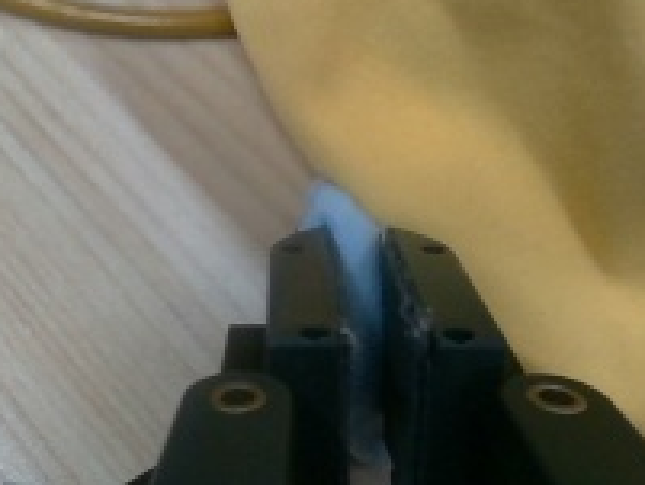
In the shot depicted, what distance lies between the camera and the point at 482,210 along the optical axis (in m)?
0.103

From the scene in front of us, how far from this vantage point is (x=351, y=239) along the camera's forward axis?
105 mm

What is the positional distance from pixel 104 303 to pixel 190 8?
0.066 meters

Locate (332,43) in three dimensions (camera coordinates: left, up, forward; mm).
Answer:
(-1, 30, 105)

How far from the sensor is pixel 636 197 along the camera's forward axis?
0.350ft

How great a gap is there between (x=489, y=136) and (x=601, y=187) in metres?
0.020

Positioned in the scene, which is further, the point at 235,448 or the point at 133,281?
the point at 133,281

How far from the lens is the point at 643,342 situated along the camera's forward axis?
0.108 m

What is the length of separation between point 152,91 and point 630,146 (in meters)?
0.088

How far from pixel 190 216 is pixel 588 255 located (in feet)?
0.227

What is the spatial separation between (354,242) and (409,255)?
0.012 m

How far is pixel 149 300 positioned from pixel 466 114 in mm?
63

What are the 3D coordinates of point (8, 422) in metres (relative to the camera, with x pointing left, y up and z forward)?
(0.050, -0.029, 0.108)

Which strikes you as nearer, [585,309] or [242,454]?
[242,454]

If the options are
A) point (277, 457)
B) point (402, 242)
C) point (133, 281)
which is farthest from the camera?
point (133, 281)

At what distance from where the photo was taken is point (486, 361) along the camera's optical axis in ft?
0.250

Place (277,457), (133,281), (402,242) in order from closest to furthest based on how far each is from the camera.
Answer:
1. (277,457)
2. (402,242)
3. (133,281)

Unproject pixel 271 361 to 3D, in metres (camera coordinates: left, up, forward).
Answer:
(0.006, -0.013, 0.077)

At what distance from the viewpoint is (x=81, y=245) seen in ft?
0.403

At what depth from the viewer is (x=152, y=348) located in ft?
0.385

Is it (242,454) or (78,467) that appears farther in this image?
(78,467)

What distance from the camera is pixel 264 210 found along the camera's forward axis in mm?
132

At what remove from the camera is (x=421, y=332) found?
0.262ft
